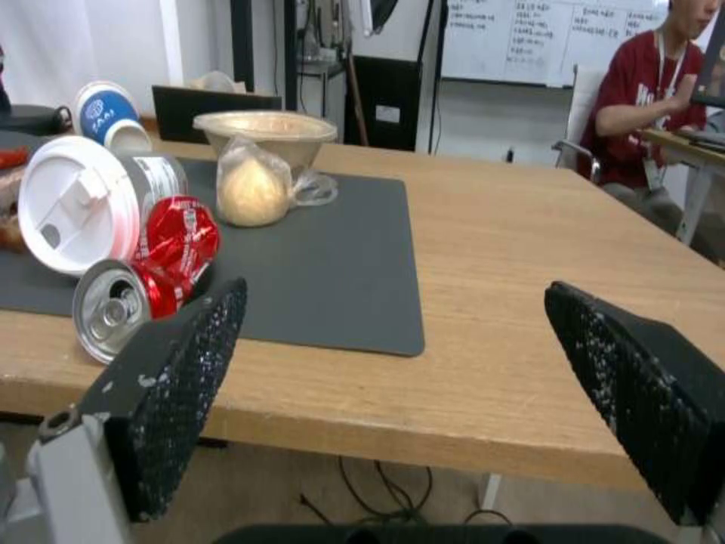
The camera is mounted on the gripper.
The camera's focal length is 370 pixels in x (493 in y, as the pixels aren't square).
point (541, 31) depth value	223.9 cm.
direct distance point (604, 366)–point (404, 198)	45.4 cm.
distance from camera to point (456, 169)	70.8 cm.
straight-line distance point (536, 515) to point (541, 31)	211.9 cm.
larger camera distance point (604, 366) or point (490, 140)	Point (490, 140).
